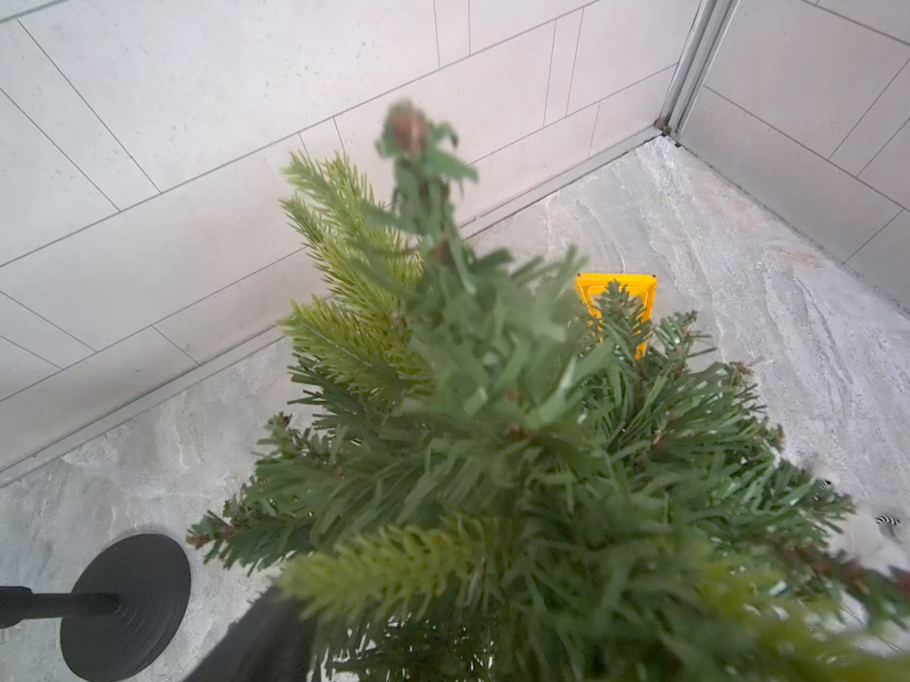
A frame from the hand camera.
**Question:** How should I move — left/right, up/down — so the gripper aims at the black round stand @ x=122, y=608 (cm)?
**Answer:** Left 30 cm, then down 28 cm.

**Question:** Forward gap along the gripper's axis between gripper tips and the black round stand @ x=122, y=608 (cm)?
**Answer:** Approx. 16 cm.

